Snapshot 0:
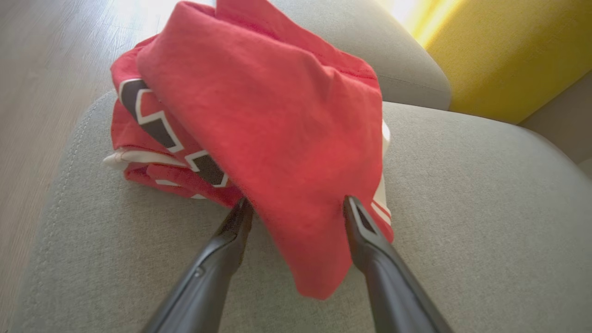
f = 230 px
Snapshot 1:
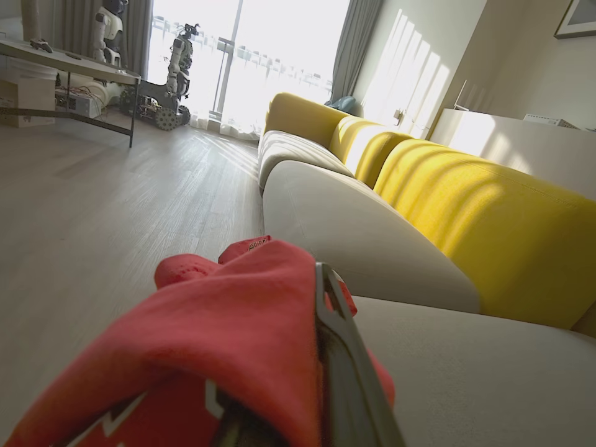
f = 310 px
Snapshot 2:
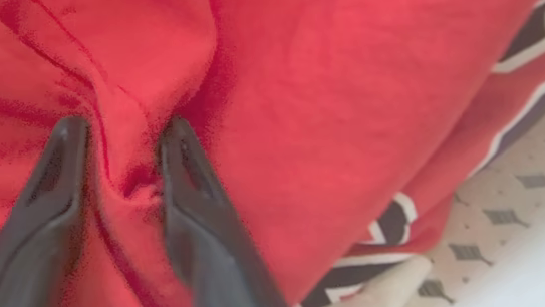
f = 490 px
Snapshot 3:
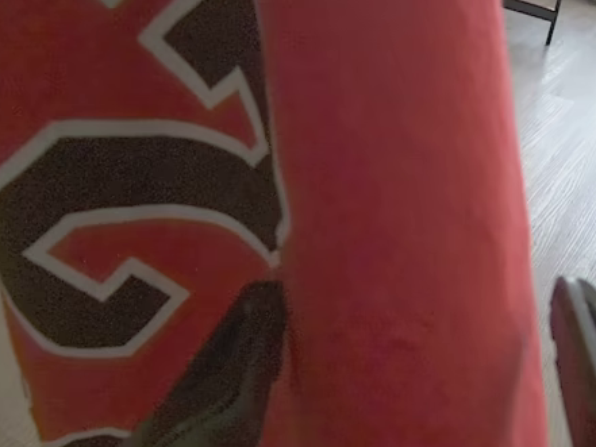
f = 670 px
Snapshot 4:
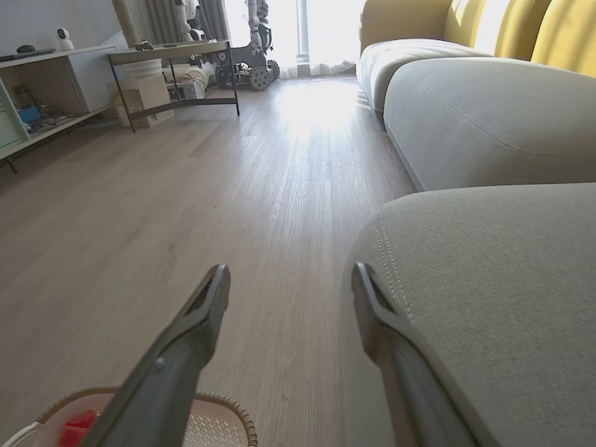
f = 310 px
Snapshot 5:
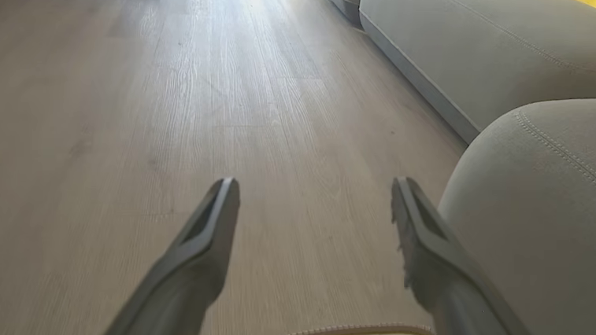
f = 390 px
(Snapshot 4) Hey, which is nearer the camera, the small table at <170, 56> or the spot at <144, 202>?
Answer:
the spot at <144, 202>
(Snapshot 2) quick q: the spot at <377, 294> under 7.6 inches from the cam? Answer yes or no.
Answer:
Yes
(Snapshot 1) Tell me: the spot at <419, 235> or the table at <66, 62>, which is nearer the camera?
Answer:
The spot at <419, 235> is closer to the camera.
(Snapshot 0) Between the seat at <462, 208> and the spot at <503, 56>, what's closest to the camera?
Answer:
The seat at <462, 208> is closest.
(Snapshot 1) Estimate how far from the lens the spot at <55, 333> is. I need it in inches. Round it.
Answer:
The spot at <55, 333> sits about 30 inches away.
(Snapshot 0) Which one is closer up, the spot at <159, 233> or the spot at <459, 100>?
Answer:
It looks like the spot at <159, 233> is nearer.
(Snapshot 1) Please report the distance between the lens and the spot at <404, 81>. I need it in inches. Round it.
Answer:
Maybe 99 inches.
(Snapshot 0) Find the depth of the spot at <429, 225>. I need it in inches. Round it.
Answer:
About 10 inches.
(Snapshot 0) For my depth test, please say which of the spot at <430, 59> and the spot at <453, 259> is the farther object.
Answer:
The spot at <430, 59> is further.
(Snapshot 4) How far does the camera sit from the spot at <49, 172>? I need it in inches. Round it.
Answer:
I'd estimate 64 inches.
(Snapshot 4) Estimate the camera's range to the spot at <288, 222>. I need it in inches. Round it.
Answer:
Around 41 inches.
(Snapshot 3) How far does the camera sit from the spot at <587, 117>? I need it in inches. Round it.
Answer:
Depth: 67 inches.
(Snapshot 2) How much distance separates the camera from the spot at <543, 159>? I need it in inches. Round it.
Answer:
5 inches, roughly.
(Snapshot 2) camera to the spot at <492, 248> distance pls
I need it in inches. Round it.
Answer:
Roughly 5 inches from the viewpoint.
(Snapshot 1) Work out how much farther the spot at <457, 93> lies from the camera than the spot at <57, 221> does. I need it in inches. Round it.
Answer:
It's 30 inches farther away.
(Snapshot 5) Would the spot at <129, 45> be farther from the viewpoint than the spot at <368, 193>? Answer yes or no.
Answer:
Yes
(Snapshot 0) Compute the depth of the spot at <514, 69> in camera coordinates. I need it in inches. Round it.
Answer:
Looks like 23 inches.
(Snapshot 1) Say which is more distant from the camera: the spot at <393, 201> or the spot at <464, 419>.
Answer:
The spot at <393, 201> is further.
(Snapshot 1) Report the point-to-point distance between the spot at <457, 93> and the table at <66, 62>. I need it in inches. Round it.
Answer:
Straight line: 92 inches.
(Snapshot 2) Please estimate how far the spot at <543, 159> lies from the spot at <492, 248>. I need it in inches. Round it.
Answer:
Around 1 inch, point to point.
